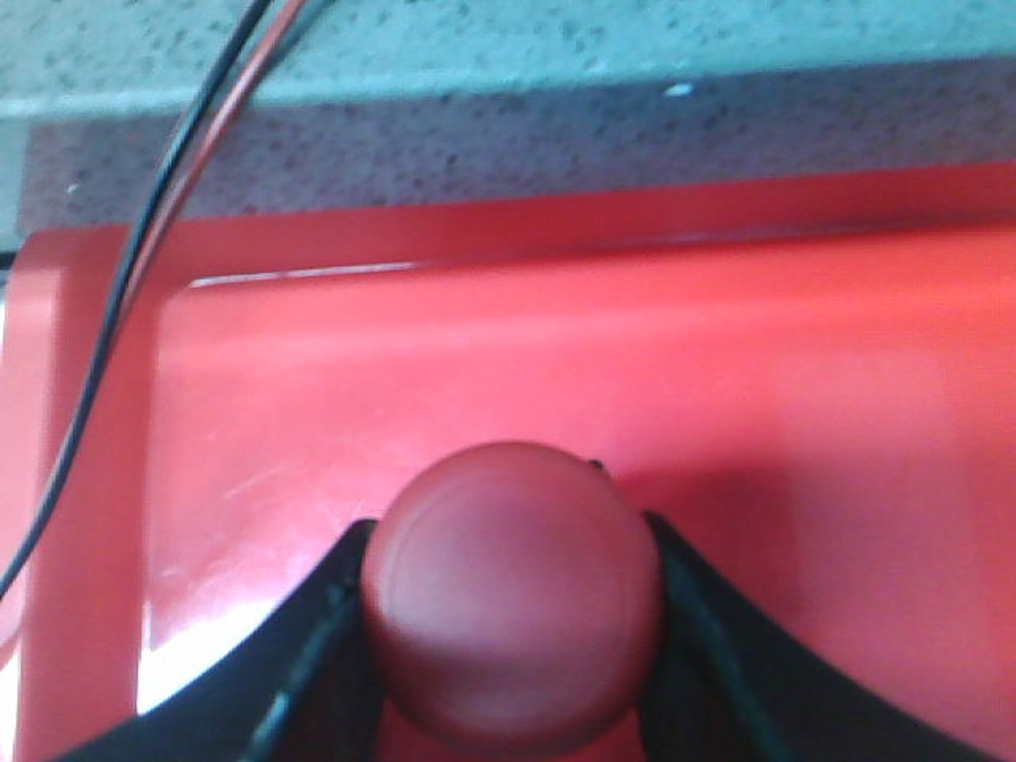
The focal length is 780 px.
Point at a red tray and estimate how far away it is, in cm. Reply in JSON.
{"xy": [799, 396], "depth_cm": 20.5}
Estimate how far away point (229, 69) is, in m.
0.125
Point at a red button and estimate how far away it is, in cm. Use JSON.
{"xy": [513, 591], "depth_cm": 9.2}
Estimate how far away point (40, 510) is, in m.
0.169
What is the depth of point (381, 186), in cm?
15.3
